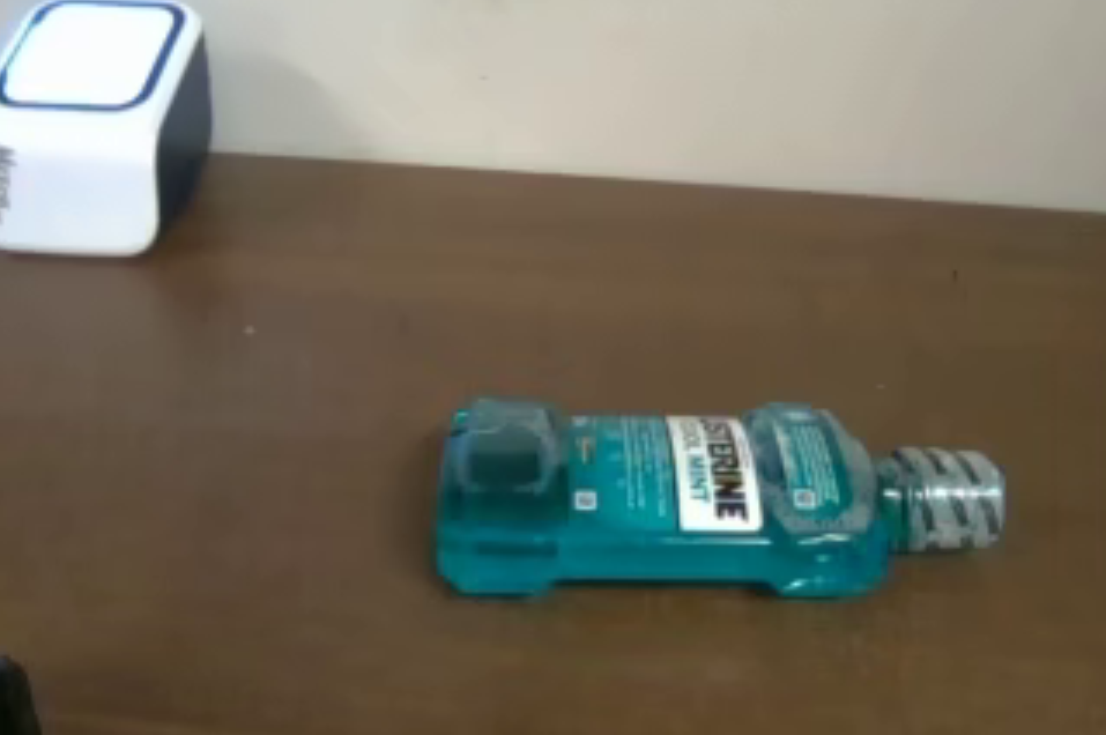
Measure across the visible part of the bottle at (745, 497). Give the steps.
Real size: about 17.4 cm
Edges: (442, 497), (1003, 497)
Size in pixels = 1003 - 442 = 561 px
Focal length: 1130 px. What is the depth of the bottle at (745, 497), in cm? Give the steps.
Depth = focal length * real size / size in pixels = 1130 * 17.4 / 561 = 35.0 cm
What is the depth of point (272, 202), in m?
0.583
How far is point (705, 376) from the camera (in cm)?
45.9
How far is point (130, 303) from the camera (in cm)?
48.8
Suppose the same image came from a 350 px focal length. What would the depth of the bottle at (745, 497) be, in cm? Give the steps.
Depth = focal length * real size / size in pixels = 350 * 17.4 / 561 = 10.9 cm
